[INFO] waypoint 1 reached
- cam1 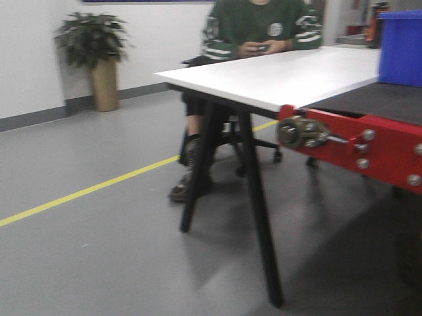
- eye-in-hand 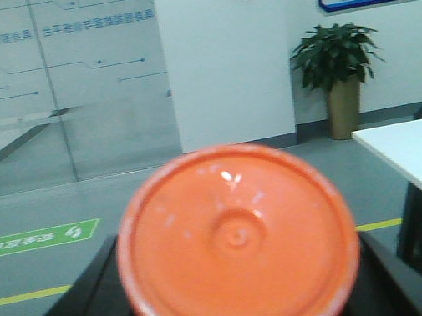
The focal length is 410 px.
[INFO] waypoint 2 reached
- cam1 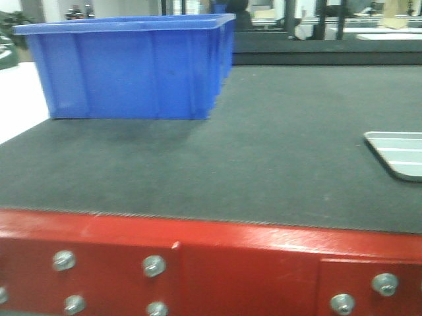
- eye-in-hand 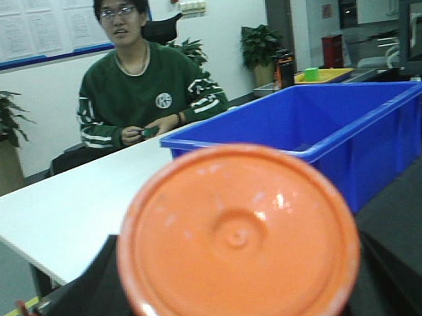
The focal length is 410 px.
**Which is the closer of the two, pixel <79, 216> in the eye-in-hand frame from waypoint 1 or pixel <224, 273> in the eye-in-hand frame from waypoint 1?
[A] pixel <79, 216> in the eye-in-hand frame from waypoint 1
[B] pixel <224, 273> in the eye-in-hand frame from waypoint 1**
B

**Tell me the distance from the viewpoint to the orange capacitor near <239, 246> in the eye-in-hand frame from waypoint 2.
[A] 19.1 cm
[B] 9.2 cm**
B

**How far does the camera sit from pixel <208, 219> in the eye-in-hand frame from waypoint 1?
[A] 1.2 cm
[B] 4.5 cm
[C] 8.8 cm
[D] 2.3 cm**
C

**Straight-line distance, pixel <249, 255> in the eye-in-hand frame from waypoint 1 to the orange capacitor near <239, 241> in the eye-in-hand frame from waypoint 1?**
0.4 cm

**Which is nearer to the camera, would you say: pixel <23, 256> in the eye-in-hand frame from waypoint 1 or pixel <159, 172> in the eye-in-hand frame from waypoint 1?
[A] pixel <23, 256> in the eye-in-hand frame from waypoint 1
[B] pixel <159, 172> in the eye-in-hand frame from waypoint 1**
B

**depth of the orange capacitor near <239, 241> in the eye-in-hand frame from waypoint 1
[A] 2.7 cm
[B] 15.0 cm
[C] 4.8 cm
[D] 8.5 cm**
D

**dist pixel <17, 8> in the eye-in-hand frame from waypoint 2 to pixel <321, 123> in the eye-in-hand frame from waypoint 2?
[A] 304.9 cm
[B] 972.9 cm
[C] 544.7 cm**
A

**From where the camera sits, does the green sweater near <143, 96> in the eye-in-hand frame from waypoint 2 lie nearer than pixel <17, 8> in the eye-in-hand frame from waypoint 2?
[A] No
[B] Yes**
B

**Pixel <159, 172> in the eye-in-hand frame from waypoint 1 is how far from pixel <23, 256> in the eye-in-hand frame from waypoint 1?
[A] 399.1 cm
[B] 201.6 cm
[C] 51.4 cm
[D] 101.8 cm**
B

